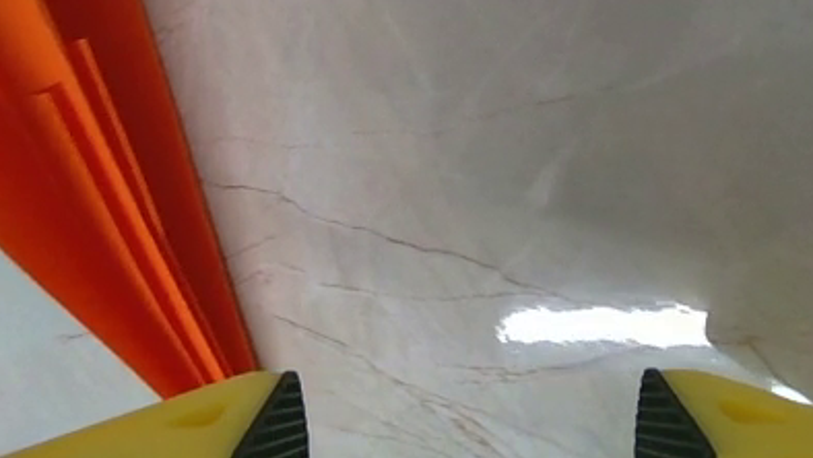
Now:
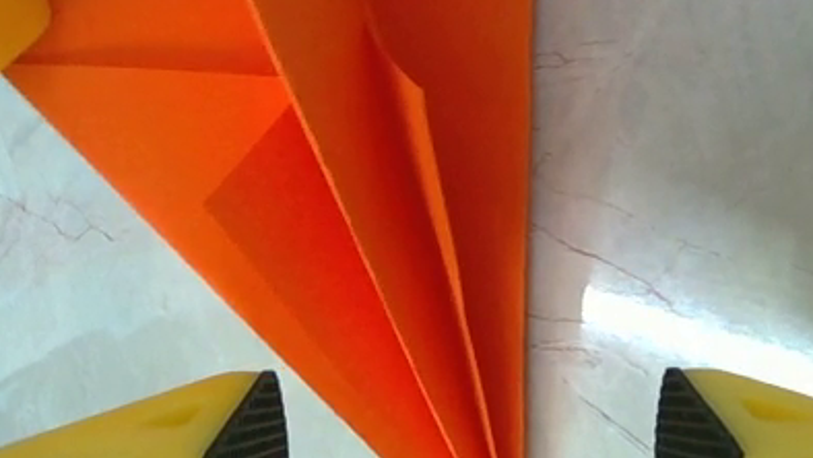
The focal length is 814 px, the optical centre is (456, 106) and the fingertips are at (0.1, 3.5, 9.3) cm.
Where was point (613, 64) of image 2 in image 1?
[198, 20]
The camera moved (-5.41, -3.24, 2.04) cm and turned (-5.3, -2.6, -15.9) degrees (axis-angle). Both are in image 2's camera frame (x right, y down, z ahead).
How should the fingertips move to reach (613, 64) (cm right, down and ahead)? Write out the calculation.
Match in image 1: (198, 20)
Lens distortion: small
Corrected for the turn = (198, 20) rotated by (5.3, 2.6, 15.9) degrees = (277, -118)
Shift in x = 277 - 613 = -336 px
Pixels from centre = 277 - 456 = -179 px
Depth = (focal length · move right - pixels from centre · move ahead) / shift = (814 · (-5.41) - (-179) · 2.04) / (-336) = (-4403.74 - (-365.16)) / (-336) = -4038.58 / (-336) = 12.0 cm
Right of the camera = (x - centre x) · depth / focal length = (613 - 456) · 12.0 / 814 = 2.3 cm
Down from the camera = (y - centre y) · depth / focal length = (64 - 106) · 12.0 / 814 = -0.6 cm
Offset = (right, down, depth) - fingertips = (2.3, -0.6, 12.0) - (0.1, 3.5, 9.3) = (2.2, -4.1, 2.7) cm
Between the fingers? no
